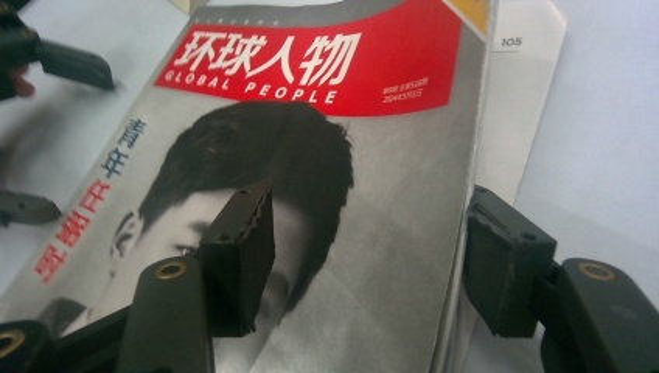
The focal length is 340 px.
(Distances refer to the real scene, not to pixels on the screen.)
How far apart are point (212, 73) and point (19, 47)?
12.3 cm

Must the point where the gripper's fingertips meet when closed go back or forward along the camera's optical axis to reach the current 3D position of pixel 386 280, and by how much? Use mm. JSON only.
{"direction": "back", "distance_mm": 22}

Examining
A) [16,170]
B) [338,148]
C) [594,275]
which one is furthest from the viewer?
[16,170]

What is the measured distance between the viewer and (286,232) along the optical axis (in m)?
0.11

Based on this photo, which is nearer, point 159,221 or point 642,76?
point 642,76

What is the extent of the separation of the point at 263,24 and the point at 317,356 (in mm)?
173

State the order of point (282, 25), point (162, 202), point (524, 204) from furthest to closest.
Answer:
point (282, 25)
point (162, 202)
point (524, 204)

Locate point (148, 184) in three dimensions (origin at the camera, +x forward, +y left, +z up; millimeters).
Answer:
(167, 89, 1)

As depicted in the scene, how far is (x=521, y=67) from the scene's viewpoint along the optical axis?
123 mm

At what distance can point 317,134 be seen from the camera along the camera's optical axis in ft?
0.46

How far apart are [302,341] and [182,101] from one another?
14.8 centimetres

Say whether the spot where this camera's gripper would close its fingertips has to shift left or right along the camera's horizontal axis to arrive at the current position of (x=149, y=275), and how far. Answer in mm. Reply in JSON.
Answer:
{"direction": "left", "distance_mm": 44}

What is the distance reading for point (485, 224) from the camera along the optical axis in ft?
0.25

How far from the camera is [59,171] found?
21.0 centimetres

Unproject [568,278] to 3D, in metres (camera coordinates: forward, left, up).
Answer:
(0.062, -0.044, -0.017)

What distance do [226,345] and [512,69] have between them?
0.13 metres

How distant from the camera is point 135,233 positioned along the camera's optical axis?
0.502ft

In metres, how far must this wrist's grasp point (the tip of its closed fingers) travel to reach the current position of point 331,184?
0.01

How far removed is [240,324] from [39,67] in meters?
0.34

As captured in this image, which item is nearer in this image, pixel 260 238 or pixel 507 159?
pixel 260 238

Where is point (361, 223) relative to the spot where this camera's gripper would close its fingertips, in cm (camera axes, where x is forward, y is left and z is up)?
(-0.9, -0.1, -0.5)

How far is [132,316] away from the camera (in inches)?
2.20

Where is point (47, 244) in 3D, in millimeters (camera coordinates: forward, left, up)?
(179, 150, -31)

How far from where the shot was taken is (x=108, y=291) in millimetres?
140

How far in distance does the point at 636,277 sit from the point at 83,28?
15.54 inches

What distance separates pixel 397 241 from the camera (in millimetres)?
94

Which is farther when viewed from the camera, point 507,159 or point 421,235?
point 507,159
